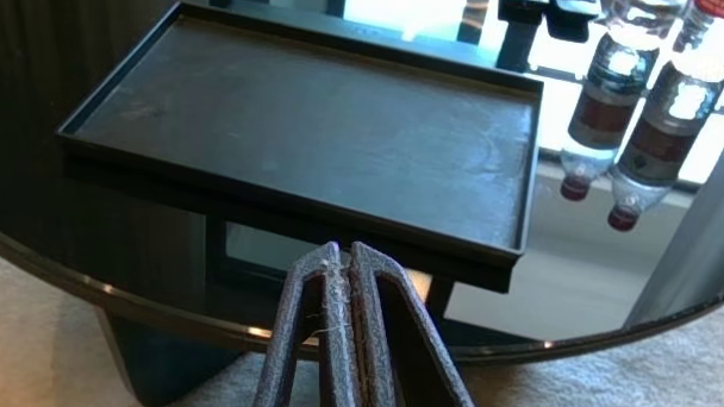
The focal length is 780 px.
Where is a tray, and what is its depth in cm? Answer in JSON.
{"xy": [317, 136], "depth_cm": 63.9}
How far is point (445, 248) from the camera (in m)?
0.554
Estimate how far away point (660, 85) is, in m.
0.748
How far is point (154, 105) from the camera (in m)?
0.654
